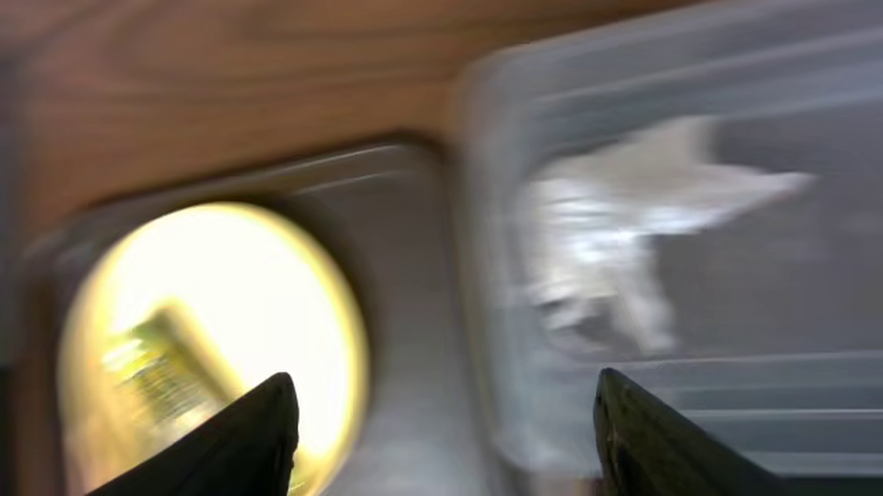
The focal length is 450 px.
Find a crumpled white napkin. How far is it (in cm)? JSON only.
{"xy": [621, 234], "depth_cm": 22.0}
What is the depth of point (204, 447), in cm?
6.5
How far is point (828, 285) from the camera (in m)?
0.202
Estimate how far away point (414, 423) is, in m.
0.246
